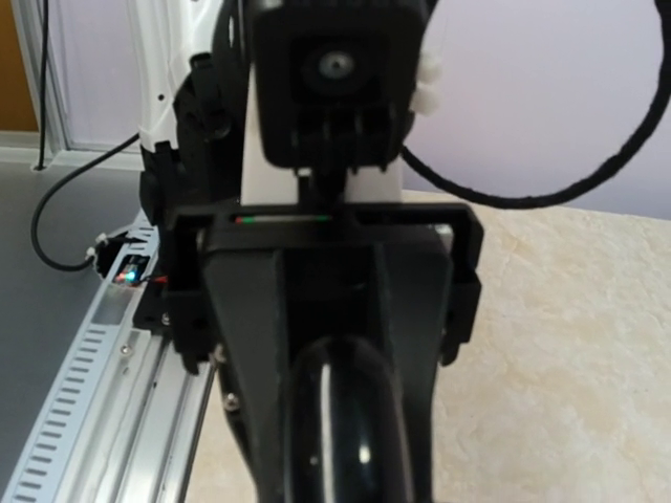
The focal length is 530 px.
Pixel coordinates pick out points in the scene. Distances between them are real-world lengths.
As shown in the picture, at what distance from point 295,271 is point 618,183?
0.712 metres

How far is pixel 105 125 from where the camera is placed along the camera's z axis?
0.684m

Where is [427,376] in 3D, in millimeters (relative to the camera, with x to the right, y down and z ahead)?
(23, 29, 122)

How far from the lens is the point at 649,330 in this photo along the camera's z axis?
509mm

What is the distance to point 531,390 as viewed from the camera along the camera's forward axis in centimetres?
44.6

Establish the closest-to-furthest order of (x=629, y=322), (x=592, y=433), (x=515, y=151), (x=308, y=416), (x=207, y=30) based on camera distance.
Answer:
1. (x=308, y=416)
2. (x=207, y=30)
3. (x=592, y=433)
4. (x=629, y=322)
5. (x=515, y=151)

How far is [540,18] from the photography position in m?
0.568

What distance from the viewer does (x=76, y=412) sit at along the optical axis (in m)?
0.394

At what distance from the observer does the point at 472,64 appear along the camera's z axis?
0.613 metres

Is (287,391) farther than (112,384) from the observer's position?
No

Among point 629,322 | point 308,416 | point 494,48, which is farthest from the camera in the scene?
point 494,48

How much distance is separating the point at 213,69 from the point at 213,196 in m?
0.068

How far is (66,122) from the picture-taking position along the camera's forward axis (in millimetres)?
676

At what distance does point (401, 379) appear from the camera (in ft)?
0.392

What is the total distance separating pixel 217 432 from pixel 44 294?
233mm

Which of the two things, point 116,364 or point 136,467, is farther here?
point 116,364

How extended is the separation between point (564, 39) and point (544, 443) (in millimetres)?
459

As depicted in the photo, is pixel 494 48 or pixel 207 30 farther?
pixel 494 48

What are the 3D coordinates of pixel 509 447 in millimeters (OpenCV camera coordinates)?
(143, 157, 401)

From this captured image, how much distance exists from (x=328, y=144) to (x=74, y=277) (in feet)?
1.529

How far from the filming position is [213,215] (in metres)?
0.160

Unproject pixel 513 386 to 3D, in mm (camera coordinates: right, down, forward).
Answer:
(161, 118, 449)

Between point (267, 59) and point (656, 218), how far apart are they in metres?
0.819
